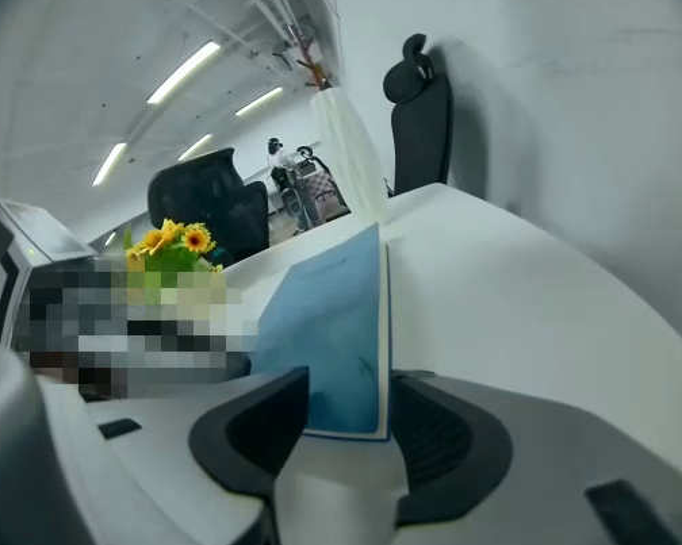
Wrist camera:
In terms of distance to the camera, between the spot at pixel (x=403, y=121) and the spot at pixel (x=370, y=265) the larger belongs to the spot at pixel (x=403, y=121).
The actual distance between the spot at pixel (x=229, y=246) and the spot at pixel (x=447, y=168) is close to 738mm.
The distance separating the spot at pixel (x=370, y=265) and the spot at pixel (x=486, y=173) is roughly 590mm.
The distance separating the spot at pixel (x=403, y=121) and the spot at pixel (x=425, y=265) is roughly 743mm.
